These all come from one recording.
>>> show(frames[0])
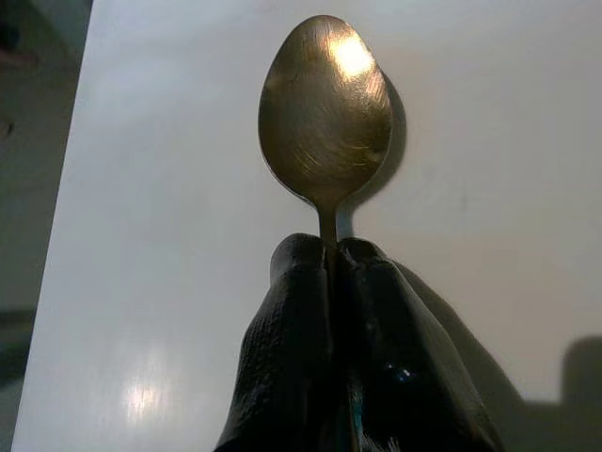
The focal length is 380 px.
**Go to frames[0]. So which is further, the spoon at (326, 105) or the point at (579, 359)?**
The spoon at (326, 105)

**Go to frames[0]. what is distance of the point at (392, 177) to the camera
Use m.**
Roughly 0.112 m

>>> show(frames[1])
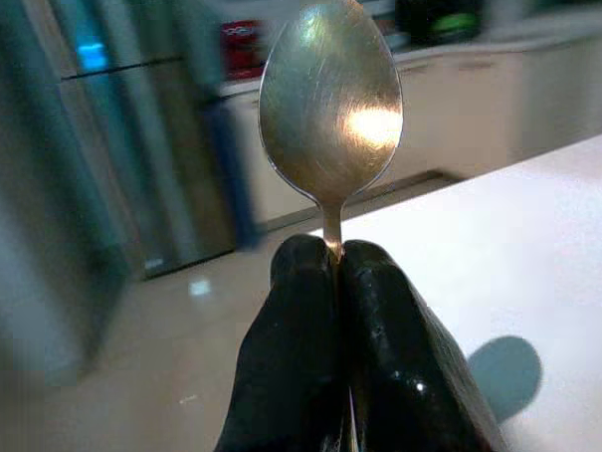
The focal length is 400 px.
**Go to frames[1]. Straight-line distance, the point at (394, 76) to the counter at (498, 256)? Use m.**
Roughly 0.253 m

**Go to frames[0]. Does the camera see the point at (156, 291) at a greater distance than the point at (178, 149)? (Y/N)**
N

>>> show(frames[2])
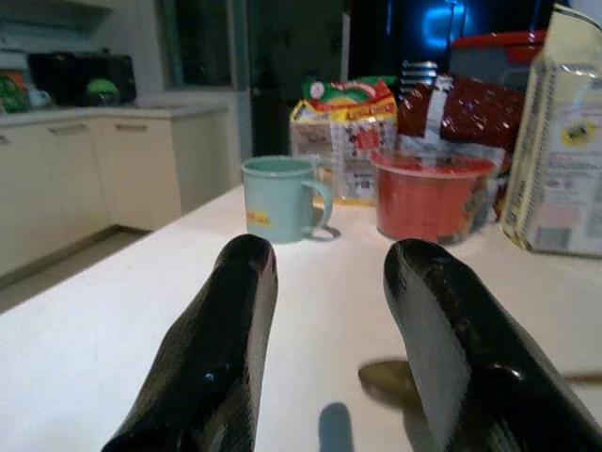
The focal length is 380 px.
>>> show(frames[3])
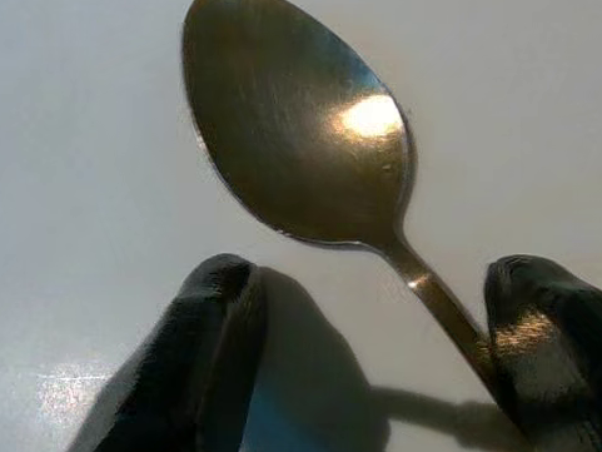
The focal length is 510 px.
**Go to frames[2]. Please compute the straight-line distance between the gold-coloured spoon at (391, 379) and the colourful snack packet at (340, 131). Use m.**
Roughly 0.344 m

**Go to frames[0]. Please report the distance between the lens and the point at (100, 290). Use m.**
Roughly 0.117 m

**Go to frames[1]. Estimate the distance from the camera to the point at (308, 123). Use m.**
Roughly 0.112 m

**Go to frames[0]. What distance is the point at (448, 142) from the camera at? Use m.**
Roughly 0.115 m

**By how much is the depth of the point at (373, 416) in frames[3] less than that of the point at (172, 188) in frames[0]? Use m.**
0.035 m

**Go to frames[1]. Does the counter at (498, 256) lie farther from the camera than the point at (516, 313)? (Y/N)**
Y

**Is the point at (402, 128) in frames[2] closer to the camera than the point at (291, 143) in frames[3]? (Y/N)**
N

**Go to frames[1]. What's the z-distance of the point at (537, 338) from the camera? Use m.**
Roughly 0.236 m

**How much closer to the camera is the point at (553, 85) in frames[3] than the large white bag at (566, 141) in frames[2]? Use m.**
0.236 m

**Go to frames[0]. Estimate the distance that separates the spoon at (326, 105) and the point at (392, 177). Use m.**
Roughly 0.030 m

